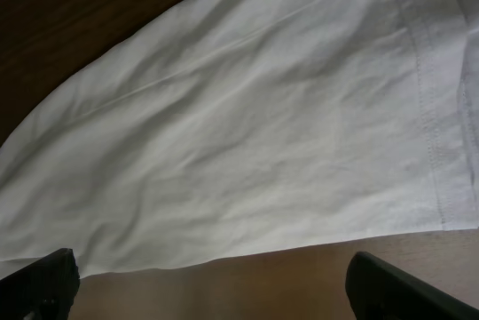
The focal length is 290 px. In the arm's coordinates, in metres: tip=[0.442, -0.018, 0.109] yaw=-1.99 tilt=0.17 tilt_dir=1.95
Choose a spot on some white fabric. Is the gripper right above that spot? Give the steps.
White fabric: pixel (256, 133)
Where the gripper would land: (233, 122)
Offset right in the picture ≈ 0.015 m
Offset up in the picture ≈ -0.007 m
Picture right, in the arm's axes = (cos(yaw), sin(yaw)) = (cos(-1.99), sin(-1.99)) = (-0.407, -0.913)
Picture up, in the arm's axes = (-sin(yaw), cos(yaw)) = (0.913, -0.407)
Move = offset right * picture right + offset up * picture up = 0.015 * (-0.407, -0.913) + (-0.007) * (0.913, -0.407) = (-0.012, -0.011) m
New position = tip + move = (0.442, -0.018) + (-0.012, -0.011) = (0.430, -0.029) m
Length of the move = sqrt((-0.012)^2 + (-0.011)^2) = 0.016 m
Lined up (within 0.02 m)? 0.016 < 0.02, so yes
